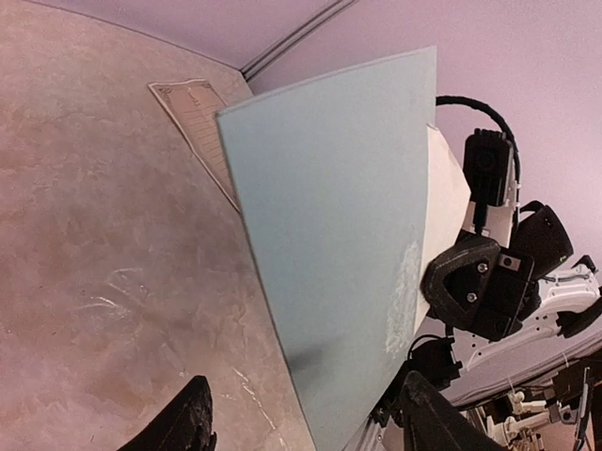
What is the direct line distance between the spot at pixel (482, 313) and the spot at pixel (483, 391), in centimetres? 69.6 centimetres
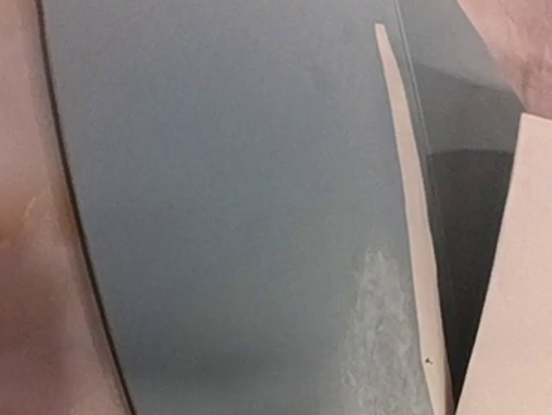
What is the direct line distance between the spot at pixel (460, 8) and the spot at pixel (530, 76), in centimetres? 6.4 centimetres
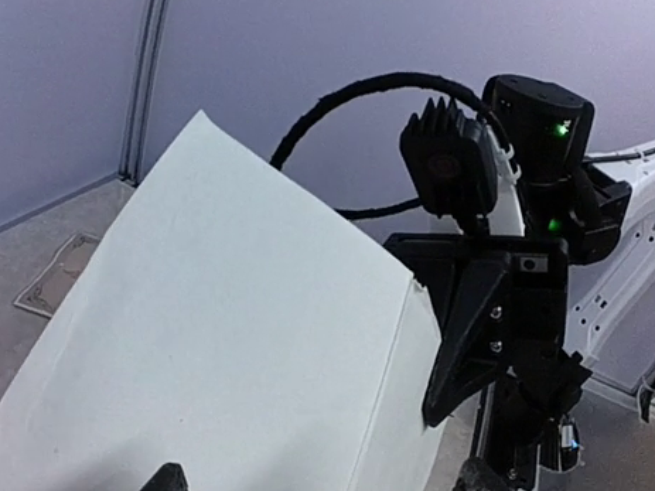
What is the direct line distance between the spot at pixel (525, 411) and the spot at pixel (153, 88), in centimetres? 79.7 centimetres
